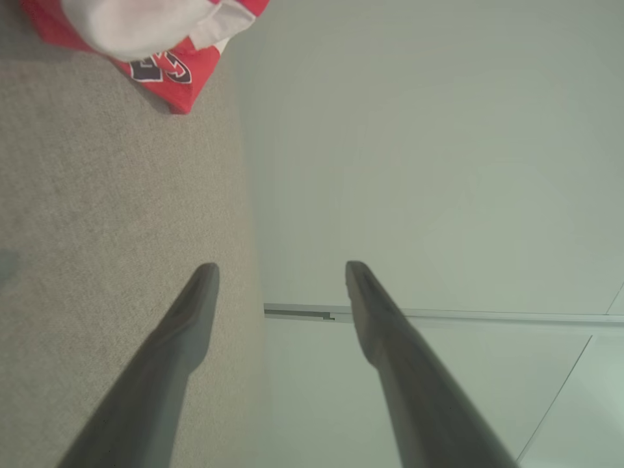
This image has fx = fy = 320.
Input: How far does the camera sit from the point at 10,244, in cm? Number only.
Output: 11
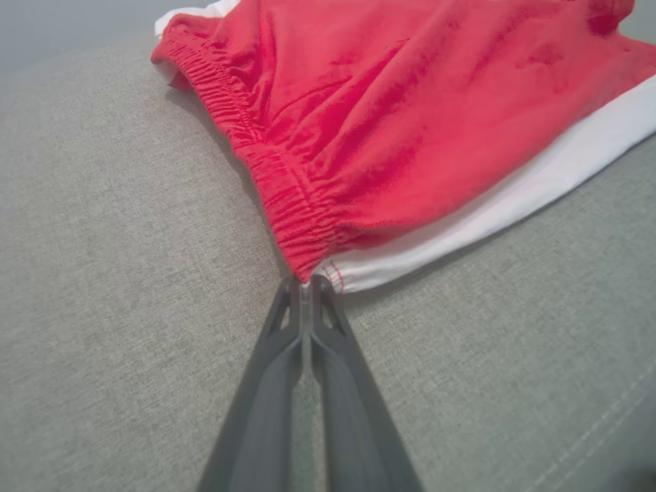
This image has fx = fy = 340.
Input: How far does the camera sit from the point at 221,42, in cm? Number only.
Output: 18
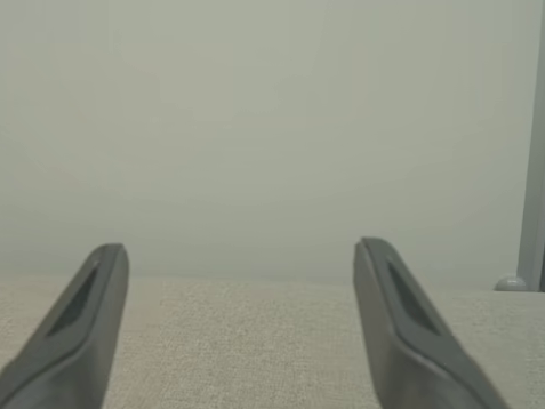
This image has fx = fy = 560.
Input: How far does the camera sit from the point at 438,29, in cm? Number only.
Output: 67
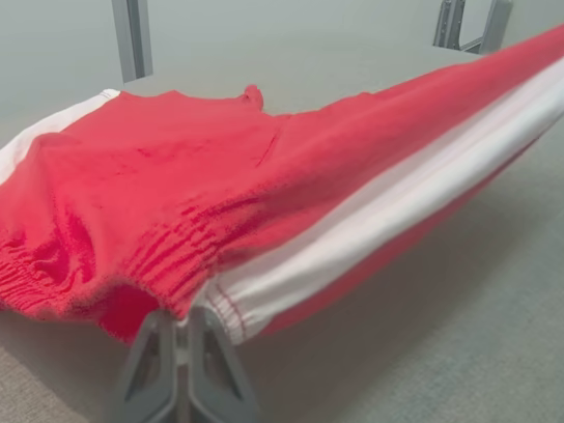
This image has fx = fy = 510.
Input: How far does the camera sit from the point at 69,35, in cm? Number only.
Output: 73
